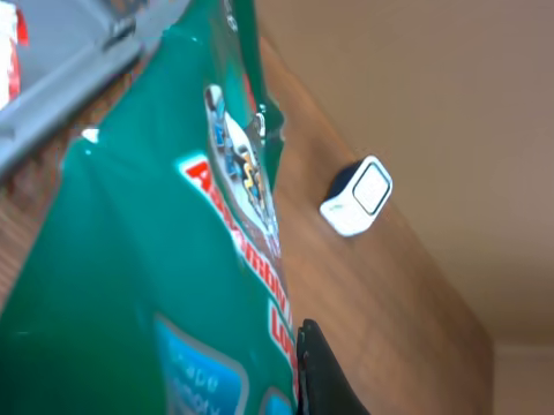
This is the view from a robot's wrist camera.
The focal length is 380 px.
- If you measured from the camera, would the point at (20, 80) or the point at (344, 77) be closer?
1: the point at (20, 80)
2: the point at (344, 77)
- 1: the point at (20, 80)
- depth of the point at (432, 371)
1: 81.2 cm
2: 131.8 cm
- 1: 81.2 cm
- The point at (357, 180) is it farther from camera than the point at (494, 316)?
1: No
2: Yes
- 1: No
